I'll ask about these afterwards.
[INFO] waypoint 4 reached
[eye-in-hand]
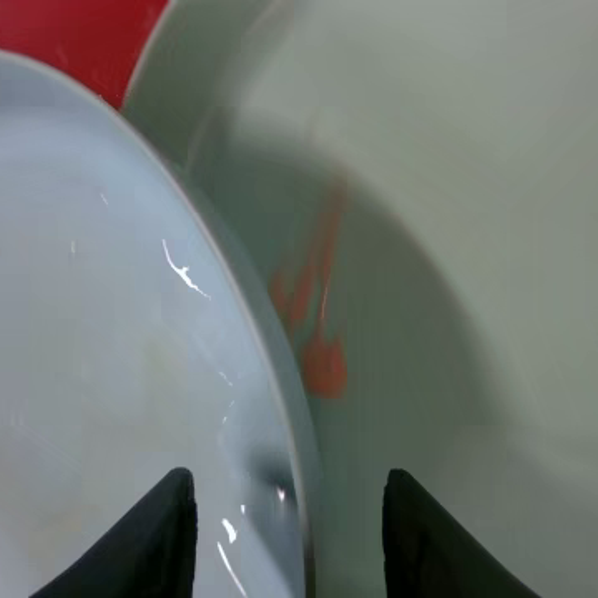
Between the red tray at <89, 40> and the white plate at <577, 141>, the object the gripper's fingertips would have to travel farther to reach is the red tray.
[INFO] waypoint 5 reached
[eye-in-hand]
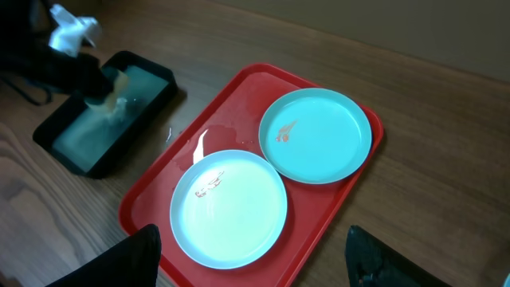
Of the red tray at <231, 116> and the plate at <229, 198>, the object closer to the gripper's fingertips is the plate.
